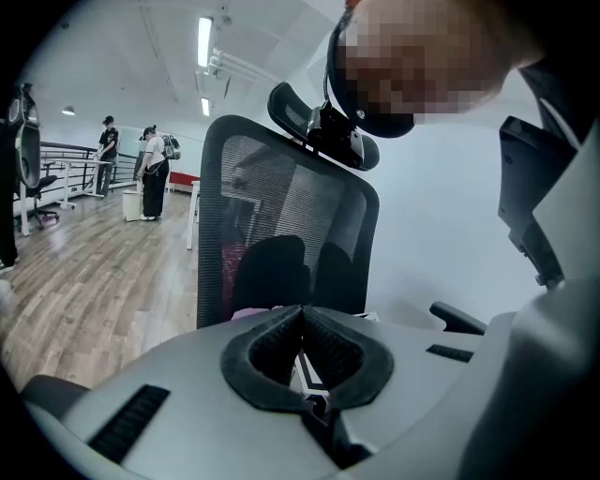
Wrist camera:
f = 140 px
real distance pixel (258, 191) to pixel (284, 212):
64 mm.
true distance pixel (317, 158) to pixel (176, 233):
2365 mm.
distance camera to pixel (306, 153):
300 mm.
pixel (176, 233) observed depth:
1741 mm.
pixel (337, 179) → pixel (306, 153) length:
105 mm.
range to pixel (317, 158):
316 mm.
